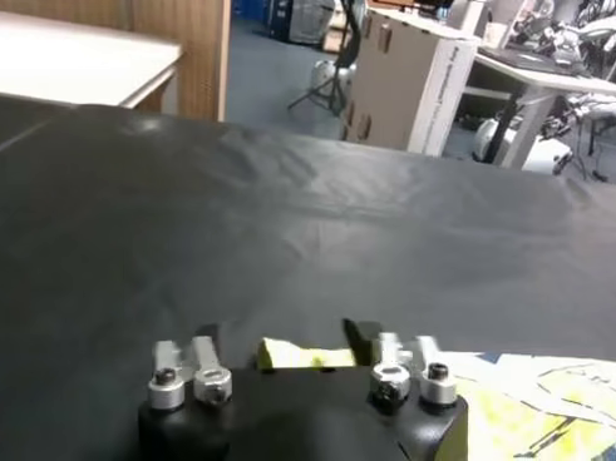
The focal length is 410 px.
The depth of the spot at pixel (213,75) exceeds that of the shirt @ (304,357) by 84 cm.
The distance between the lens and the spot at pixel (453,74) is 115 cm.
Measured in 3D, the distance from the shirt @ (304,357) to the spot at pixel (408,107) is 115 cm.
